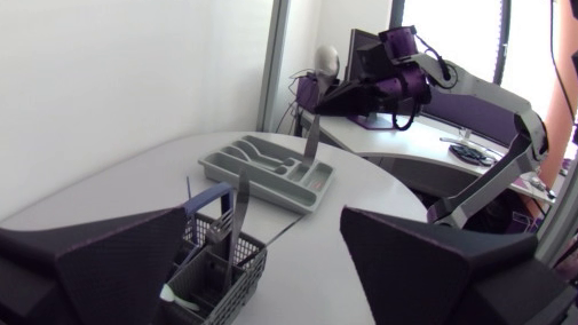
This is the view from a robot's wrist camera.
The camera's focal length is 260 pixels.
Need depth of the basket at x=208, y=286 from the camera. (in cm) 38.4 cm
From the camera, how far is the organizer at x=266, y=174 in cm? 74.5 cm
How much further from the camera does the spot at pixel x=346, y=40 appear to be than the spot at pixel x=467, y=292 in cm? 214.9 cm
